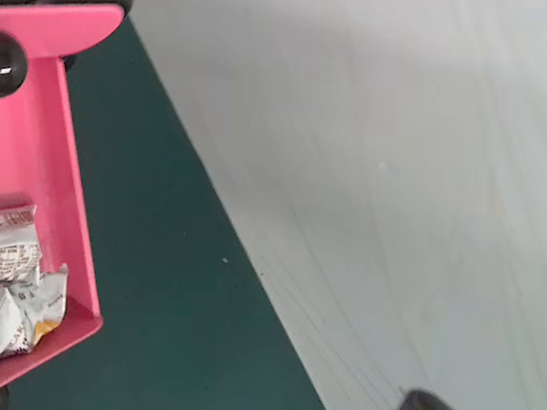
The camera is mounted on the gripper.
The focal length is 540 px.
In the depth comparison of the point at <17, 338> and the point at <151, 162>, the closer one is the point at <17, 338>.
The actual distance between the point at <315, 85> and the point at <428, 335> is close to 234 mm.
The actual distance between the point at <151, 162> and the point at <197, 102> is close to 124 mm.
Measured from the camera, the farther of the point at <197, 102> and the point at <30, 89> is the point at <197, 102>.
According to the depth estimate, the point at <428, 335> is 566 mm from the camera.
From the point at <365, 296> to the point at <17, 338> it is 364 mm.
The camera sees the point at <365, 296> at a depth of 580 mm.
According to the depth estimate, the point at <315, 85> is 538 mm from the camera.
